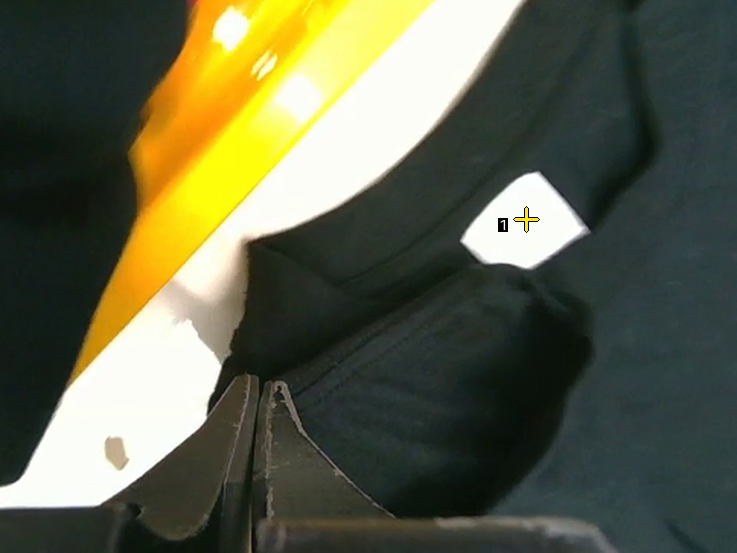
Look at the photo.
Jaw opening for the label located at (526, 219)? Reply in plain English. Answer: Somewhere near 3.2 cm.
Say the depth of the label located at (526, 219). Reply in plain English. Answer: Depth: 18.7 cm.
